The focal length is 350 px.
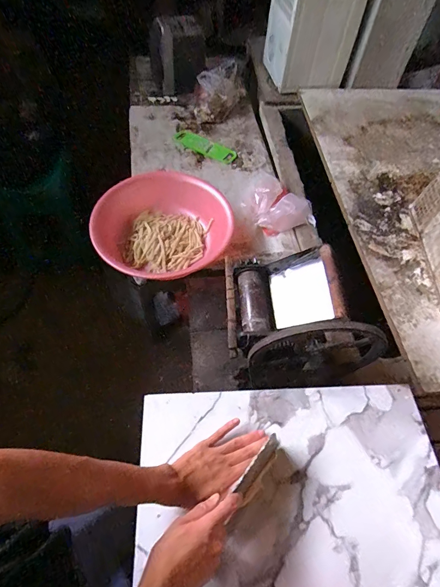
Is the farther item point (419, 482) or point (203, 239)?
point (203, 239)

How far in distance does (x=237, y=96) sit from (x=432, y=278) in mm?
1161

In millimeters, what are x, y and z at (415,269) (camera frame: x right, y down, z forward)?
(617, -77, 1114)

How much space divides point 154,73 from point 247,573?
186.2cm

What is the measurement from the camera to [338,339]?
0.665 metres

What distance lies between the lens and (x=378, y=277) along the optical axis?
1083 millimetres

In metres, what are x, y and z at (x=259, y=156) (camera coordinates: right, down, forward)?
(0.164, -0.566, 1.454)

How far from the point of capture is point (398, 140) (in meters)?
1.500

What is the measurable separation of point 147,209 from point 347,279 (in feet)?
2.282

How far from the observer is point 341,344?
66.5 centimetres

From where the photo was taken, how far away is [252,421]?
62.1 centimetres

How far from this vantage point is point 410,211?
123.4 centimetres

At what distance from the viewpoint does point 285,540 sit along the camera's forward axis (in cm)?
52.1

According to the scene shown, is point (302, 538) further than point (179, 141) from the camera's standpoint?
No

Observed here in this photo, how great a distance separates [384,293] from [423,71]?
4.380ft

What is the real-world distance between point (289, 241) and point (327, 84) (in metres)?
0.965

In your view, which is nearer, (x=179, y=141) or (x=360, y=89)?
(x=179, y=141)

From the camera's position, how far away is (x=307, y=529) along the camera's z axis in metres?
0.531

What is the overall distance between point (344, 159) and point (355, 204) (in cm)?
26.5

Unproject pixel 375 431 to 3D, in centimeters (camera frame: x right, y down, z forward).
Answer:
(27.3, 24.3, 62.0)

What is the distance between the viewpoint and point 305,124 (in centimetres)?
152.1

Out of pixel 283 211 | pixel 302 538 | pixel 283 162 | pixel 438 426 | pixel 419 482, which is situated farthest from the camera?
pixel 283 162

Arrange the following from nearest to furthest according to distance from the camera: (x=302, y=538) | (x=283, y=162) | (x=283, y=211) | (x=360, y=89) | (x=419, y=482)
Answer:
(x=302, y=538) < (x=419, y=482) < (x=283, y=211) < (x=283, y=162) < (x=360, y=89)
